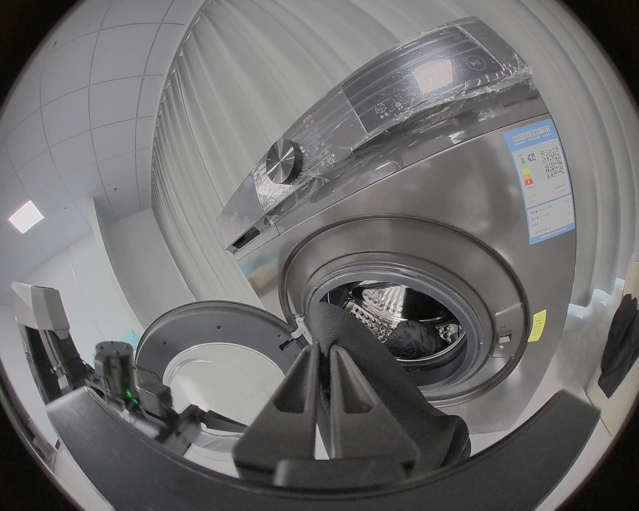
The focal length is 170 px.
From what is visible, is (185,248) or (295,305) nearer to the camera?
(295,305)

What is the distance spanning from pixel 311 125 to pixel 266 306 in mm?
411

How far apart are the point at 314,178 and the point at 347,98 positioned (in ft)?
0.33

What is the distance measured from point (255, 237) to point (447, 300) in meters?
0.33

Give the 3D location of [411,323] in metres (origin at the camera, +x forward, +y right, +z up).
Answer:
(0.451, 0.270, -0.201)

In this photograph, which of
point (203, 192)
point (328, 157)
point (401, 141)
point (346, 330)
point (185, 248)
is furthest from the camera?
point (185, 248)

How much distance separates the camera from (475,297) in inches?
6.49

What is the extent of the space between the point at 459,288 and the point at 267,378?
15.32 inches

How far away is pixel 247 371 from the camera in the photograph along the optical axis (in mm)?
294

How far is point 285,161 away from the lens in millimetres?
202

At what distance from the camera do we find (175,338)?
0.27 meters

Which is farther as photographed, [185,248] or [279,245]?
[185,248]

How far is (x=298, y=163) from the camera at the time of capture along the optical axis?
0.20 m

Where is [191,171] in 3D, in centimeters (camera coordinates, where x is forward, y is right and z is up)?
(115.5, -108.2, 70.8)

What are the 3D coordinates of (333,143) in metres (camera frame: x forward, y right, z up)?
(0.168, 0.015, 0.122)

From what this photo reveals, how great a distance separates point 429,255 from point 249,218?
0.29 meters

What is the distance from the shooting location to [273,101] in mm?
628

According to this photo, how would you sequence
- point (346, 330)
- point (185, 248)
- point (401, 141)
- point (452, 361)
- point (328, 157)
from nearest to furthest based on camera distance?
1. point (346, 330)
2. point (401, 141)
3. point (328, 157)
4. point (452, 361)
5. point (185, 248)

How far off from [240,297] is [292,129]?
5.290 feet

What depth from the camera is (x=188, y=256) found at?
2123mm

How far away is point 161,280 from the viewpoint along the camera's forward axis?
108.67 inches

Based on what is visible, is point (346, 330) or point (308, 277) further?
point (308, 277)

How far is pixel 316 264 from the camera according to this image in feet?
0.93
